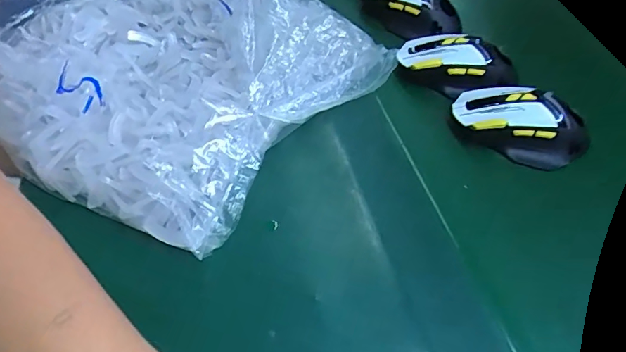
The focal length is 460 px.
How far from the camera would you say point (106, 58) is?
415mm

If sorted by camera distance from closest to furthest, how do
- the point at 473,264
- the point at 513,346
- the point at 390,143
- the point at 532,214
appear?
the point at 513,346, the point at 473,264, the point at 532,214, the point at 390,143

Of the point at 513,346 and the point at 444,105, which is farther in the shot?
the point at 444,105

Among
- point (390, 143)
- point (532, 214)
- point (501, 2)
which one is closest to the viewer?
point (532, 214)

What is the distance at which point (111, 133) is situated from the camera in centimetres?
34.2

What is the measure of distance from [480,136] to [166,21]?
0.33 metres

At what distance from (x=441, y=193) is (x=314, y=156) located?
107 mm

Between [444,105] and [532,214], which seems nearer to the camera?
[532,214]

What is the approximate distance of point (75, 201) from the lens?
0.34m

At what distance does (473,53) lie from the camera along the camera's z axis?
42.7cm

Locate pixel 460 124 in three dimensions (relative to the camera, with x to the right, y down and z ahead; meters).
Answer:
(0.128, -0.045, 0.399)

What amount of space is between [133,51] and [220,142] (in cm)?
16.1

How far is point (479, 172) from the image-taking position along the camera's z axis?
380mm

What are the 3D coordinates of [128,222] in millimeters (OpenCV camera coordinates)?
(-130, 32, 324)

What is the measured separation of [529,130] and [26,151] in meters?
0.40

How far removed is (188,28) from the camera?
0.47 m

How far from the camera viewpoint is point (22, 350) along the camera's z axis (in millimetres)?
205

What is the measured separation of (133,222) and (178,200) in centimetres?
3.8

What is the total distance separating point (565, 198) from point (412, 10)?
0.26m

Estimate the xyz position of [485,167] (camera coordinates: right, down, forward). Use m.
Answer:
(0.143, -0.007, 0.381)

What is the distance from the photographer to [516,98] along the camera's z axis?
396mm

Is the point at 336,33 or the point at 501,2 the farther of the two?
the point at 501,2

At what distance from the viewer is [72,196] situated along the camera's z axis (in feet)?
1.10
